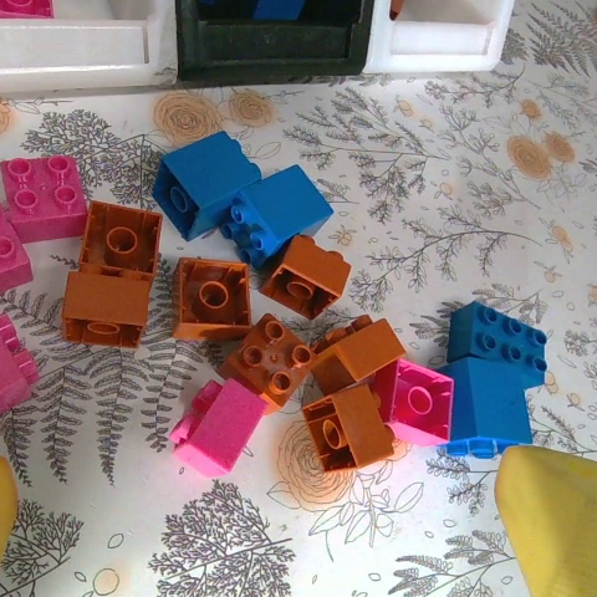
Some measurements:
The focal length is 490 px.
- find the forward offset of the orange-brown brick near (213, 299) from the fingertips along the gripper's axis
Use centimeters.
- roughly 12.9cm
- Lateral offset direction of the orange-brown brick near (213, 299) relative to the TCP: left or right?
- left
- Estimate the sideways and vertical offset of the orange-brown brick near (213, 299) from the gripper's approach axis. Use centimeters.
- left 1.7cm, down 2.5cm
